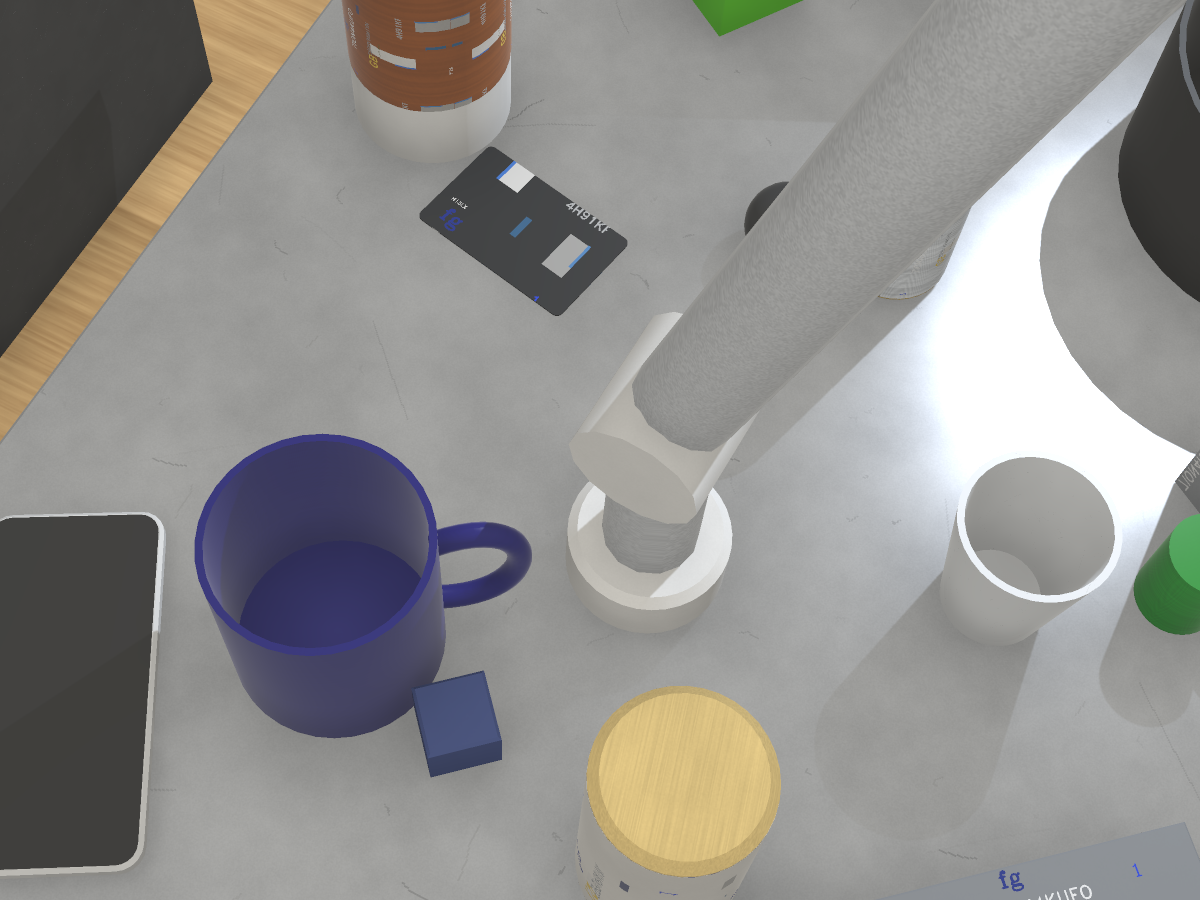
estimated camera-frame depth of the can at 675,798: 59cm
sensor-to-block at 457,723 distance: 69cm
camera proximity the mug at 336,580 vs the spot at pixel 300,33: the mug at 336,580
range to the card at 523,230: 83cm
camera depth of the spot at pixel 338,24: 88cm
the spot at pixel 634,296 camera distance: 82cm
